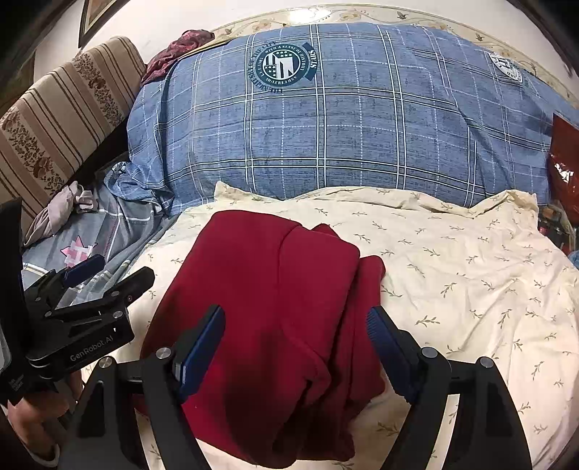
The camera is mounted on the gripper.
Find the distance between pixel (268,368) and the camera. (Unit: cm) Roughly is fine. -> 13
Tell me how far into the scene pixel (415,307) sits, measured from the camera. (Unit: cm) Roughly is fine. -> 19
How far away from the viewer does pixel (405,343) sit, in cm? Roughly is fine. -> 8
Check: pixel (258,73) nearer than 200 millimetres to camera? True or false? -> false
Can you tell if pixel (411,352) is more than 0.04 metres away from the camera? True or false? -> true
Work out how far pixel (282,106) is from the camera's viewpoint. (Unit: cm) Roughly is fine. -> 38
